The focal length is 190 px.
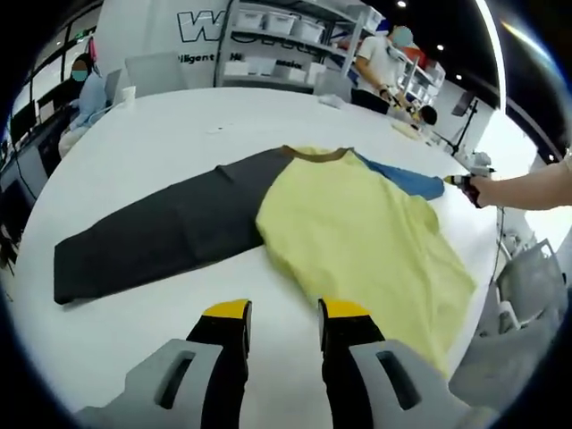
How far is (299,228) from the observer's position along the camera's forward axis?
213 mm

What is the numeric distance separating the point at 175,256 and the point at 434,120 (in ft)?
7.416

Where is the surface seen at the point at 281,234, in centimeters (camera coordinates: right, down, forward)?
(-0.9, 2.2, 20.0)

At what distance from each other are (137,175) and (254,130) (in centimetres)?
26.8

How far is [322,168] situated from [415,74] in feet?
14.725

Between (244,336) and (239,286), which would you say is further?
(239,286)

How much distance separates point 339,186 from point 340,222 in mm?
80

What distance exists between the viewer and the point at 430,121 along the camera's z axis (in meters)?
1.414

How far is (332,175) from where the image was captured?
1.025 feet

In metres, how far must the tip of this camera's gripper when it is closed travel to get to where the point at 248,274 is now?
0.054

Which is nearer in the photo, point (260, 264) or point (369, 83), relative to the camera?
point (260, 264)

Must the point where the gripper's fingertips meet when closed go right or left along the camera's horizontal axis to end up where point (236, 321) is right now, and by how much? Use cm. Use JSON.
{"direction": "left", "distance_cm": 2.3}

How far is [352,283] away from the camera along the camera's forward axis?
17.6 centimetres

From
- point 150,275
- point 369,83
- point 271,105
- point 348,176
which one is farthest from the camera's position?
point 369,83

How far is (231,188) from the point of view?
23.7cm

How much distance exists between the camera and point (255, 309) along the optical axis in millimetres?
144

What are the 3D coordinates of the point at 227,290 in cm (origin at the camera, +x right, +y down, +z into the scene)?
(-5.4, 6.6, 15.0)

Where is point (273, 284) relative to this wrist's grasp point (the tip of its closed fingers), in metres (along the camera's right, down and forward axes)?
(-0.013, 0.014, 0.040)

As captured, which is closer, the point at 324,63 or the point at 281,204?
the point at 281,204

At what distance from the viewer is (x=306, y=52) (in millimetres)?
1999

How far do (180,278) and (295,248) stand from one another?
0.382 feet

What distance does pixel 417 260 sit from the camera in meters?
0.217

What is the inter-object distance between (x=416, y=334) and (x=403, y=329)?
0.86 inches

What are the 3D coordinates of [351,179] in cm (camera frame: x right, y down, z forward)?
(10.9, -6.2, 32.0)

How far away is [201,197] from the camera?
0.705 feet

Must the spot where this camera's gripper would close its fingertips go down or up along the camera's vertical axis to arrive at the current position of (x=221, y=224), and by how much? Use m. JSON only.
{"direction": "up", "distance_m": 0.039}

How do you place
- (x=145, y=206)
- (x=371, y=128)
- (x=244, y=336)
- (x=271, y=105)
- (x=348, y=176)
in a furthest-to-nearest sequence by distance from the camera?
(x=371, y=128), (x=271, y=105), (x=348, y=176), (x=145, y=206), (x=244, y=336)
